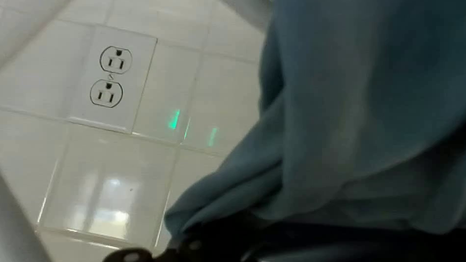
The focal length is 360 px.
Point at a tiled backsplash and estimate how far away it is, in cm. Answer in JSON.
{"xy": [96, 180], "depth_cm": 37.6}
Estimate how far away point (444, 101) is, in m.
0.083
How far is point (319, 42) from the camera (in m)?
0.078
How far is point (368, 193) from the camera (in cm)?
10.2
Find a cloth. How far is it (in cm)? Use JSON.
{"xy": [408, 139], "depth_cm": 8.8}
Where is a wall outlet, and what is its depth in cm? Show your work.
Position in the image: (107, 95)
Edge pixels: (99, 127), (125, 31)
Apparent size = √((125 - 99)² + (127 - 31)²) = 99 px
Real size ≈ 11.0 cm
Depth = focal length × real size / apparent size = 360 × 11.0 / 99 = 40.0 cm
